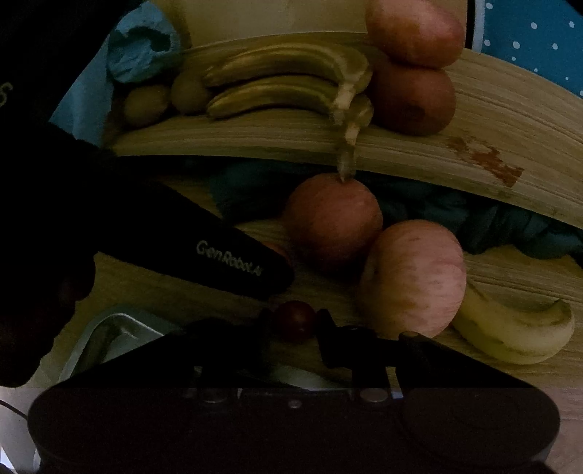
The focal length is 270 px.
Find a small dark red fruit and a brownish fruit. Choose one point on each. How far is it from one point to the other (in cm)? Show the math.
Small dark red fruit: pixel (294, 318), depth ≈ 14.8 cm
Brownish fruit: pixel (332, 219), depth ≈ 14.6 cm
Difference in the image plane ≈ 5.8 cm
Depth difference = 14.8 − 14.6 = 0.2 cm
Straight-line distance = √(difference in the image plane² + depth difference²) = √(5.8² + 0.2²) = 5.8 cm
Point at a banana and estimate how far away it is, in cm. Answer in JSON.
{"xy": [515, 336], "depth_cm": 11.4}
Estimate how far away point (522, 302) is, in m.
0.151
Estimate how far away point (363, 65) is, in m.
0.149
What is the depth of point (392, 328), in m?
0.125
